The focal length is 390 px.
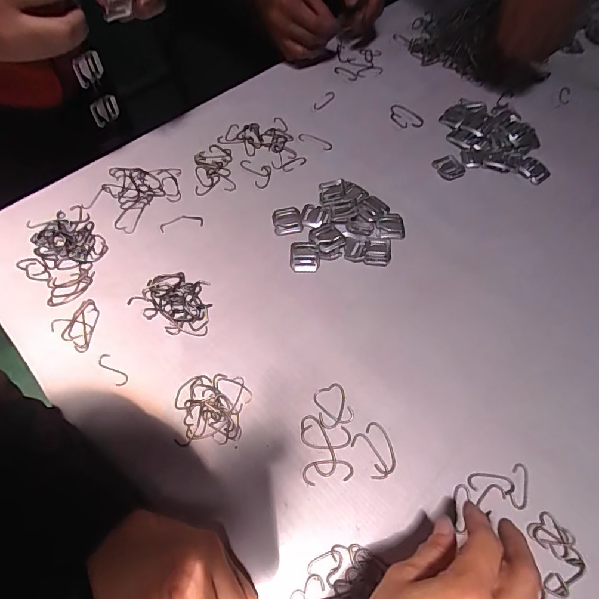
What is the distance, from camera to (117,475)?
29.8 cm

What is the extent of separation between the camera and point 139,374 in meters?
0.342

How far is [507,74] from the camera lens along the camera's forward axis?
52.2 cm

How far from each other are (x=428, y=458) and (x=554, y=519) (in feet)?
0.327

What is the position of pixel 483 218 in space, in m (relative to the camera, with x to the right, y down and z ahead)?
(0.209, -0.092, 0.443)

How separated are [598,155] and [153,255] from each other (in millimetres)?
554

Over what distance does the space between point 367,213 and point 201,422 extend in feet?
0.898

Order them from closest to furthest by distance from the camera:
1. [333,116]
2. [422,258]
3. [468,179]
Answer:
[422,258] < [468,179] < [333,116]

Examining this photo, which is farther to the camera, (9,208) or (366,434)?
(9,208)

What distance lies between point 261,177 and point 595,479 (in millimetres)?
433

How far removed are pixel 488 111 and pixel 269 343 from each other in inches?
16.62

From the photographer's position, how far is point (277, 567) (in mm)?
279

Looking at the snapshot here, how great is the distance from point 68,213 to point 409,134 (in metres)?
0.421

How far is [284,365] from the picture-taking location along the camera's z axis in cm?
35.3

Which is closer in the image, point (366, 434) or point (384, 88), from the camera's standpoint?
point (366, 434)

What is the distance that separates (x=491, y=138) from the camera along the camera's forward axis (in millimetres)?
491

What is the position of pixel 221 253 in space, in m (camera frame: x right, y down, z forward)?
(-0.082, -0.049, 0.412)

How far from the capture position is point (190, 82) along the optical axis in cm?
92.5

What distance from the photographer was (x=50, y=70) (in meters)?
0.414

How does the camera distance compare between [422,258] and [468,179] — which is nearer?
[422,258]

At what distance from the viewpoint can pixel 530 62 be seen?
49.2cm

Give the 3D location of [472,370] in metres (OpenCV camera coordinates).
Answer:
(0.162, 0.067, 0.363)

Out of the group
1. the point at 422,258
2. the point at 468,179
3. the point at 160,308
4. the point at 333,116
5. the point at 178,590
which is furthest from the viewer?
the point at 333,116
